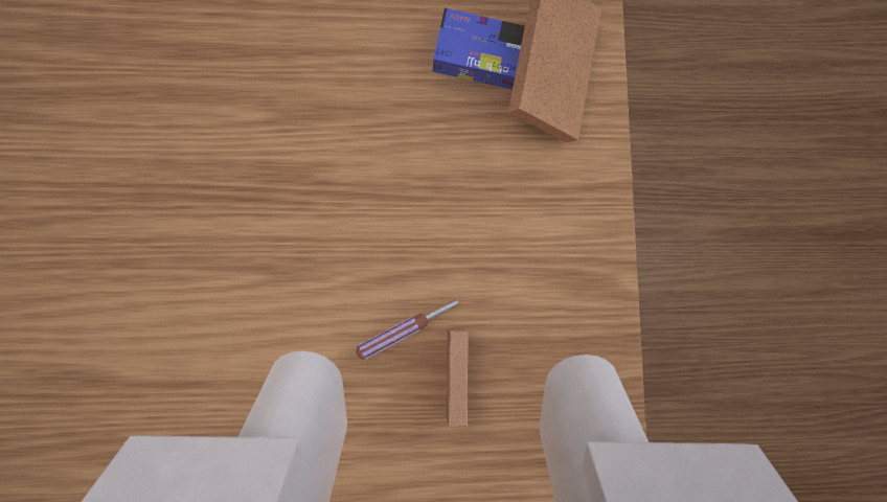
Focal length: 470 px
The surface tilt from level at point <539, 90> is 31 degrees.
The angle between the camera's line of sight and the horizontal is 84 degrees.
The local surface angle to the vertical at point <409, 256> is 90 degrees.
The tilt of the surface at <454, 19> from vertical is 90 degrees.
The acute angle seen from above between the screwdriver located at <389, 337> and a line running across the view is 28 degrees.
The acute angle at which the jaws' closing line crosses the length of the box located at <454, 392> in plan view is 90 degrees.
